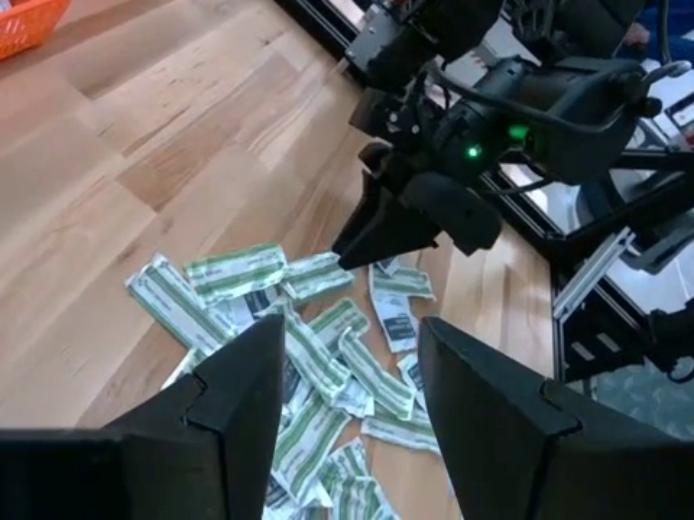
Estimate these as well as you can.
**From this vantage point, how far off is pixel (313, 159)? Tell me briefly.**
The estimated depth of pixel (313, 159) from the camera is 0.476 m.

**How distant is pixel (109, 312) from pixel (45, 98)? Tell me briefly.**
The distance of pixel (45, 98) from pixel (109, 312) is about 0.165 m.

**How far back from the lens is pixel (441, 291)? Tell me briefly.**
Seen from the camera, pixel (441, 291) lies at a depth of 0.509 m.

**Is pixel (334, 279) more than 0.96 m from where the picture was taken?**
nope

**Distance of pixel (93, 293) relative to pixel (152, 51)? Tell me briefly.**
distance from pixel (152, 51) to pixel (93, 293) is roughly 0.245 m

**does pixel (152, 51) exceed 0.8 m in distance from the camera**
nope

